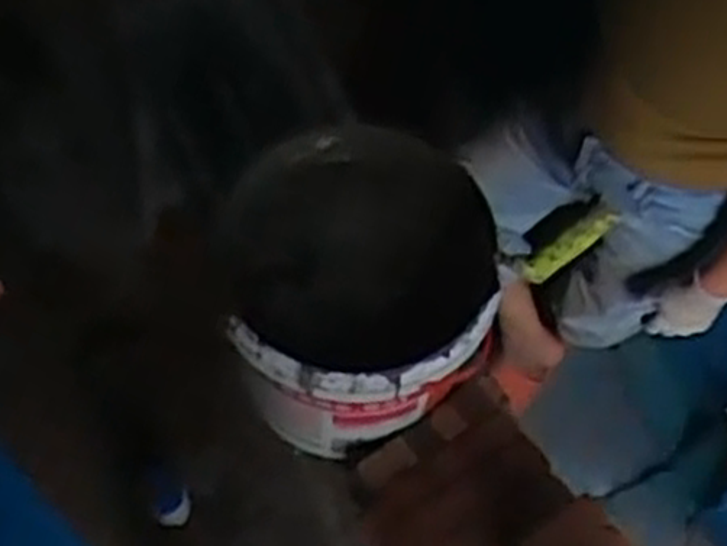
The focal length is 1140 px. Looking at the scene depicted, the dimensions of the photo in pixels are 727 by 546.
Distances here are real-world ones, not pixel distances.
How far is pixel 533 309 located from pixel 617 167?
55.2cm

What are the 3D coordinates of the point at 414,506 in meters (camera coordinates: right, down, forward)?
(0.058, 0.271, 1.338)

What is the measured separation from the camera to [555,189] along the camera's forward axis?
6.037 feet

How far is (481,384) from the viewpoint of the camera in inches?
54.52

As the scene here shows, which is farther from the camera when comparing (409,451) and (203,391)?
(203,391)

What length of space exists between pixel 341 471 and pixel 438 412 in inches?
6.84

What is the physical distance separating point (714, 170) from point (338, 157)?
1.852 ft

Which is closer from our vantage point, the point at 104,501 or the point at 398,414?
the point at 398,414

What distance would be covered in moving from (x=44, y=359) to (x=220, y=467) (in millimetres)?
433

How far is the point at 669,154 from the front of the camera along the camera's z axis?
5.259 feet

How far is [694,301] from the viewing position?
1.733m

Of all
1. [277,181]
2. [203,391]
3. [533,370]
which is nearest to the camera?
[277,181]

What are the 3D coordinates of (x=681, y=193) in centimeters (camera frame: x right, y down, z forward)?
(42.3, -10.7, 158.0)

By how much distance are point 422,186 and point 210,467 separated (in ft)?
3.554

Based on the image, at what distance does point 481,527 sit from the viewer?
4.279ft

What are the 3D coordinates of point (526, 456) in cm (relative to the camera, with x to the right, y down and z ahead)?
(19.0, 21.7, 137.1)

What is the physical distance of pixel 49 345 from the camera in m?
1.879

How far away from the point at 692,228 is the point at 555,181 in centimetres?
23.8

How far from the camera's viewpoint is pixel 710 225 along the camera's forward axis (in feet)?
5.334

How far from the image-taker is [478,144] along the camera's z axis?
5.998 feet

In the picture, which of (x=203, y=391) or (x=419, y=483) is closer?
(x=419, y=483)

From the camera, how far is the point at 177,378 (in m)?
1.981

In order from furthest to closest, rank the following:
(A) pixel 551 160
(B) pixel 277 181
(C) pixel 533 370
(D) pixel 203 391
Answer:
1. (C) pixel 533 370
2. (D) pixel 203 391
3. (A) pixel 551 160
4. (B) pixel 277 181
